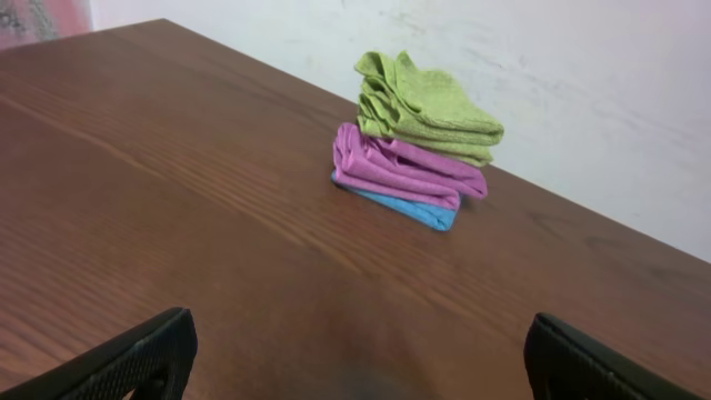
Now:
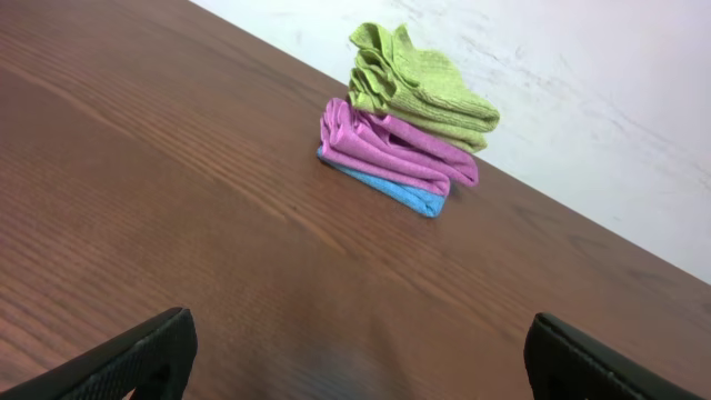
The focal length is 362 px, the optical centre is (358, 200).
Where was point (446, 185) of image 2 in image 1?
[455, 199]
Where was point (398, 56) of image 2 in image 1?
[401, 81]
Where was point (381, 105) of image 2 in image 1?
[387, 130]
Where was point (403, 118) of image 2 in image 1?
[409, 141]
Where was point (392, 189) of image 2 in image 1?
[404, 206]
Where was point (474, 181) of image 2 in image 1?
[484, 194]
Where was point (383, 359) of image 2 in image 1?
[400, 373]
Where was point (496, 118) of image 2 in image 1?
[500, 131]
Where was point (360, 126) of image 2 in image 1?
[369, 149]
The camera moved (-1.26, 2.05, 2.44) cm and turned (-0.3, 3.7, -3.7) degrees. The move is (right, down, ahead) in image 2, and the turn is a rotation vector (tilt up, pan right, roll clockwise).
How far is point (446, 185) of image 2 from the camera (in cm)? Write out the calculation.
In image 1: (455, 199)
Lens distortion: small
Corrected for the turn = (455, 199) rotated by (0.3, -3.7, 3.7) degrees = (430, 203)
Disparity in y = 203 - 185 = 18 px
Pixels from centre = 203 - 200 = 3 px
Depth = (focal length * move down - pixels from centre * move ahead) / disparity = (362 * 2.05 - 3 * 2.44) / 18 = (742.1 - 7.32) / 18 = 734.78 / 18 = 40.8 cm
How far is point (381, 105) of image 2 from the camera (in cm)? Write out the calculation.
In image 1: (387, 130)
Lens distortion: small
Corrected for the turn = (387, 130) rotated by (0.3, -3.7, 3.7) degrees = (368, 130)
Disparity in y = 130 - 105 = 25 px
Pixels from centre = 130 - 200 = -70 px
Depth = (focal length * move down - pixels from centre * move ahead) / disparity = (362 * 2.05 - (-70) * 2.44) / 25 = (742.1 - (-170.8)) / 25 = 912.9 / 25 = 36.5 cm
